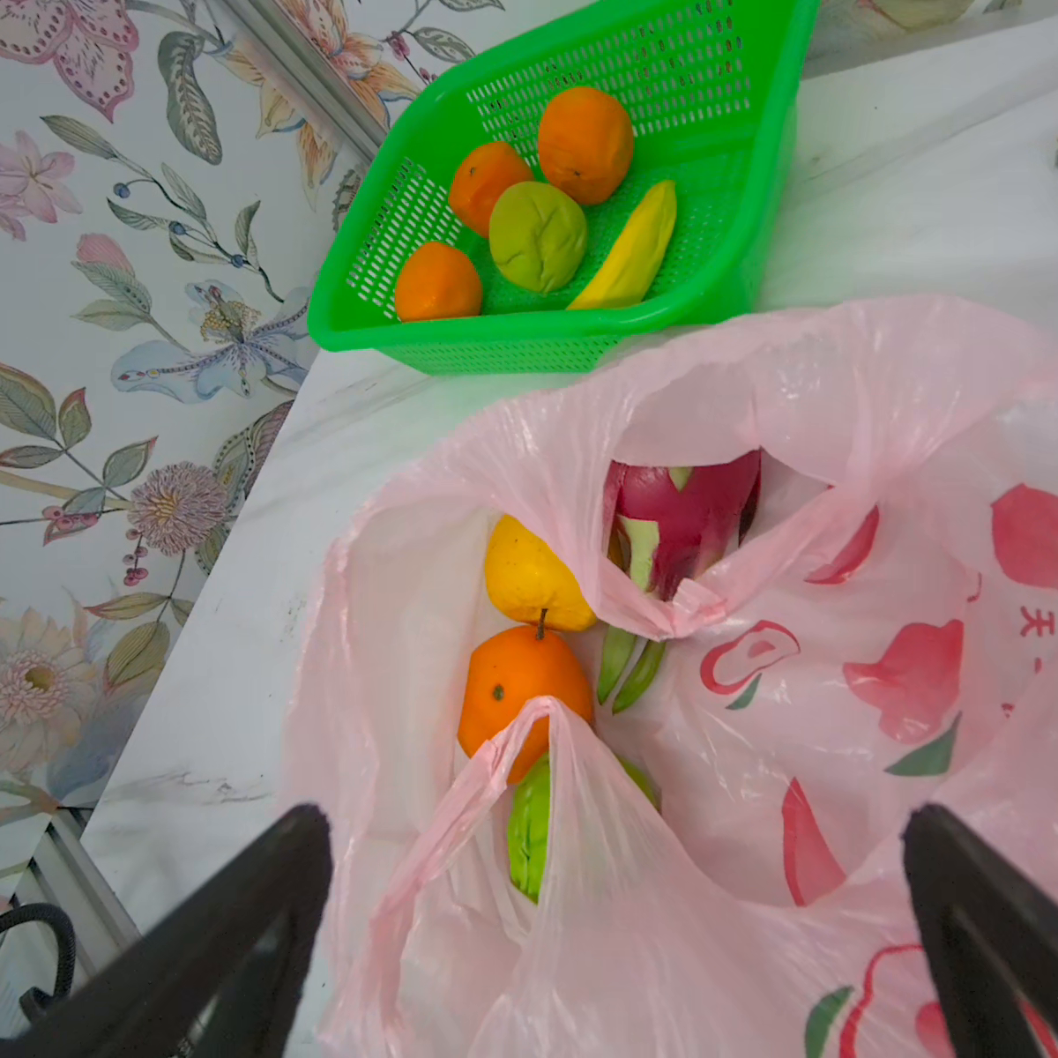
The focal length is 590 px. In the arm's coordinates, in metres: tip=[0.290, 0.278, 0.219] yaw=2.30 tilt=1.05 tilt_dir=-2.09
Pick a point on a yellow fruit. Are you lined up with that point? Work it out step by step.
Yellow fruit: pixel (526, 571)
Going straight down, the gripper lands at: (826, 837)
Error right in the image ≈ -0.119 m
Error up in the image ≈ 0.114 m
Image right, in the arm's axes = (cos(yaw), sin(yaw)) = (cos(2.30), sin(2.30)) = (-0.666, 0.746)
Image up, in the arm's axes = (-sin(yaw), cos(yaw)) = (-0.746, -0.666)
Move = error right × image right + error up × image up = -0.119 × (-0.666, 0.746) + 0.114 × (-0.746, -0.666) = (-0.006, -0.165) m
Target = tip + move = (0.290, 0.278) + (-0.006, -0.165) = (0.284, 0.113) m
Length of the move = √((-0.006)² + (-0.165)²) = 0.165 m
Lined up (within 0.02 m)? 0.165 ≥ 0.02, so no
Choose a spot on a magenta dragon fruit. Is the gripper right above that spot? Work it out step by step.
Magenta dragon fruit: pixel (687, 512)
Going straight down, the gripper lands at: (826, 837)
Error right in the image ≈ -0.033 m
Error up in the image ≈ 0.128 m
Image right, in the arm's axes = (cos(yaw), sin(yaw)) = (cos(2.30), sin(2.30)) = (-0.666, 0.746)
Image up, in the arm's axes = (-sin(yaw), cos(yaw)) = (-0.746, -0.666)
Move = error right × image right + error up × image up = -0.033 × (-0.666, 0.746) + 0.128 × (-0.746, -0.666) = (-0.074, -0.110) m
Target = tip + move = (0.290, 0.278) + (-0.074, -0.110) = (0.216, 0.168) m
Length of the move = √((-0.074)² + (-0.110)²) = 0.133 m
Lined up (within 0.02 m)? 0.133 ≥ 0.02, so no
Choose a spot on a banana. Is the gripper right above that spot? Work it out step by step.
Banana: pixel (632, 248)
Going straight down, the gripper lands at: (826, 837)
Error right in the image ≈ -0.063 m
Error up in the image ≈ 0.333 m
Image right, in the arm's axes = (cos(yaw), sin(yaw)) = (cos(2.30), sin(2.30)) = (-0.666, 0.746)
Image up, in the arm's axes = (-sin(yaw), cos(yaw)) = (-0.746, -0.666)
Move = error right × image right + error up × image up = -0.063 × (-0.666, 0.746) + 0.333 × (-0.746, -0.666) = (-0.206, -0.269) m
Target = tip + move = (0.290, 0.278) + (-0.206, -0.269) = (0.084, 0.009) m
Length of the move = √((-0.206)² + (-0.269)²) = 0.339 m
Lined up (within 0.02 m)? 0.339 ≥ 0.02, so no
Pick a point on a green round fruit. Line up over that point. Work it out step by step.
Green round fruit: pixel (537, 234)
Going straight down, the gripper lands at: (826, 837)
Error right in the image ≈ -0.131 m
Error up in the image ≈ 0.367 m
Image right, in the arm's axes = (cos(yaw), sin(yaw)) = (cos(2.30), sin(2.30)) = (-0.666, 0.746)
Image up, in the arm's axes = (-sin(yaw), cos(yaw)) = (-0.746, -0.666)
Move = error right × image right + error up × image up = -0.131 × (-0.666, 0.746) + 0.367 × (-0.746, -0.666) = (-0.187, -0.342) m
Target = tip + move = (0.290, 0.278) + (-0.187, -0.342) = (0.103, -0.064) m
Length of the move = √((-0.187)² + (-0.342)²) = 0.390 m
Lined up before moving (within 0.02 m)? 0.390 ≥ 0.02, so no
